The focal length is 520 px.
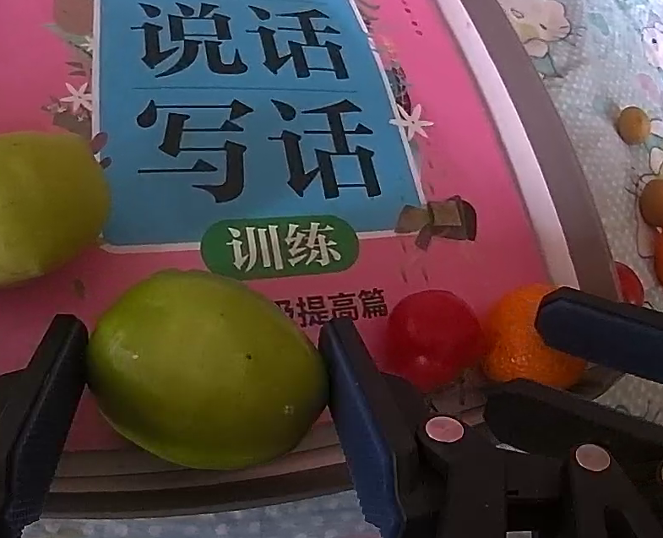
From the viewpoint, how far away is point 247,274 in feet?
0.505

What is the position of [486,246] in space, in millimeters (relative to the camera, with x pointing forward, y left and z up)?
(193, -59, 7)

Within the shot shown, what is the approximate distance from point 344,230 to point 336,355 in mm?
69

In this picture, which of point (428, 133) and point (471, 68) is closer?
point (428, 133)

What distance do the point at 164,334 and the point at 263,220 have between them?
0.070m

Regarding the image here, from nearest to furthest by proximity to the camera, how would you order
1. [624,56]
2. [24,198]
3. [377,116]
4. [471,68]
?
[24,198] → [377,116] → [471,68] → [624,56]

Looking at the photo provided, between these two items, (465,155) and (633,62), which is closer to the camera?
(465,155)

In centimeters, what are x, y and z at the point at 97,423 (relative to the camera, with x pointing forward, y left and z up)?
(12.3, 5.9, -4.3)

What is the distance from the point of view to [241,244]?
0.156 m

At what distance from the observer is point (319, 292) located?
0.161 meters

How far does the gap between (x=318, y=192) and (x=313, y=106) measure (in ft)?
0.115

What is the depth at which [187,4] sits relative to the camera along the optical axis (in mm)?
180

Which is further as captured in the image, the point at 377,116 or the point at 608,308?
the point at 377,116

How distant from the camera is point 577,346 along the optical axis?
0.136m

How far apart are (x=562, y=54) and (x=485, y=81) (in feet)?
0.340

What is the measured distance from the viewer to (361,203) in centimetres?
17.8

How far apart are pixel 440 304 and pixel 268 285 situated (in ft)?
0.169

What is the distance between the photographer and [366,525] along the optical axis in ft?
0.486

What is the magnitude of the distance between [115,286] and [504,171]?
159mm

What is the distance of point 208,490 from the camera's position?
11.4 cm

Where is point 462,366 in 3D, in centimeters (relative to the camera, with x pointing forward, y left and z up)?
(14.7, -3.9, -2.8)

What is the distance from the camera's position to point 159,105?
0.161 metres

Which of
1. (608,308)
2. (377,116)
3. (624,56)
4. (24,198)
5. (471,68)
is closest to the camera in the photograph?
(24,198)
